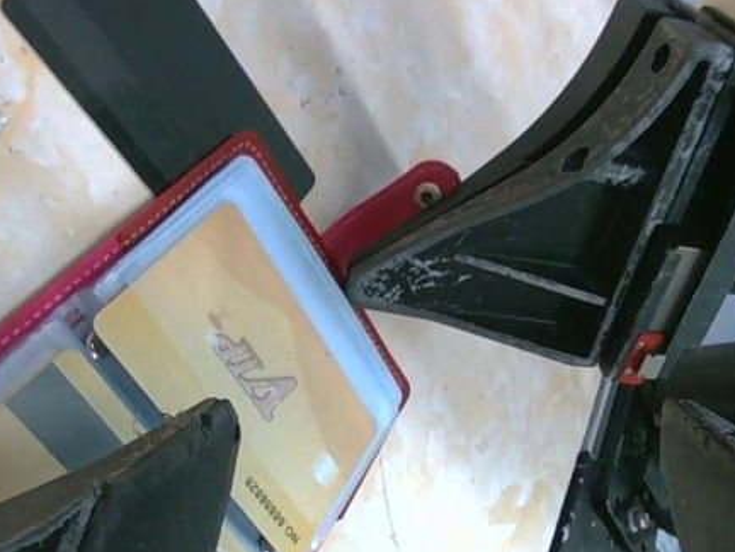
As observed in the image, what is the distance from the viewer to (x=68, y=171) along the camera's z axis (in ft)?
0.588

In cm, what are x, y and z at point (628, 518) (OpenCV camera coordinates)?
(13.7, 12.8, 36.7)

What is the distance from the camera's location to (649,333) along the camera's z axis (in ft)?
0.678

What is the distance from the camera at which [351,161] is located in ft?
0.850

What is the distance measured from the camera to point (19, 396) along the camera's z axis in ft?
0.498

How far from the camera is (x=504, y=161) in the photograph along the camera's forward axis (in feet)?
0.721

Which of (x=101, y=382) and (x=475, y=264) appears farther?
(x=475, y=264)

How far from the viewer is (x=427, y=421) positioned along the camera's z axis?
270mm

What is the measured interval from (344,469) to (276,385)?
0.036 metres

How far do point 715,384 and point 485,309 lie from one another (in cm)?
22.5

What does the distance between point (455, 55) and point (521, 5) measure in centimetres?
8.7

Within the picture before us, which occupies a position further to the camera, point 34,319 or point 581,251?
point 581,251

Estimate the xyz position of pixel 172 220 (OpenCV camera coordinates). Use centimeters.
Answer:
(-4.8, -1.4, 19.1)

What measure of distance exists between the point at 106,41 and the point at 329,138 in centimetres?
7.9

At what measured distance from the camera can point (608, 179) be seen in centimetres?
19.3

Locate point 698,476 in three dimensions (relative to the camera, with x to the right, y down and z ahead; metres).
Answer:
(0.057, 0.034, 0.119)

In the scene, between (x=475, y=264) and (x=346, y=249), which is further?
(x=346, y=249)

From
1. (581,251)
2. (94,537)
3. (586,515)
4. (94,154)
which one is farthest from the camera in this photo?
(586,515)

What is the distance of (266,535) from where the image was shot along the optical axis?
7.48 inches

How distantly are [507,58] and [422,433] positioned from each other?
0.199 m

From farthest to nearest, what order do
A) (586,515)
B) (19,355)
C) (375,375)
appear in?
1. (586,515)
2. (375,375)
3. (19,355)

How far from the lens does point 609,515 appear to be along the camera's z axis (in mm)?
357

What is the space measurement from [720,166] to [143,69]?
0.153 metres
